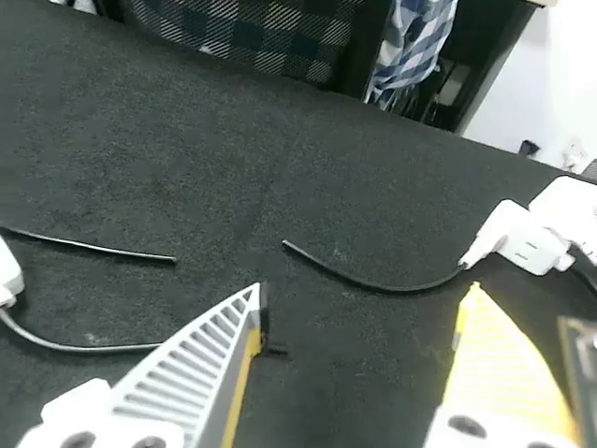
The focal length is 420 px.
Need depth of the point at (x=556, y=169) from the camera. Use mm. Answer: Around 438mm.
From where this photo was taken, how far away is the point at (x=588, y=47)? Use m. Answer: Around 1.236m.
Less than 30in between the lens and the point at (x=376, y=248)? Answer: Yes.
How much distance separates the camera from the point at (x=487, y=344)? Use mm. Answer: Around 105mm.
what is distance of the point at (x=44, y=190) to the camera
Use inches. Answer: Around 9.7in.
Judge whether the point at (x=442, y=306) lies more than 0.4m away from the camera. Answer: No.
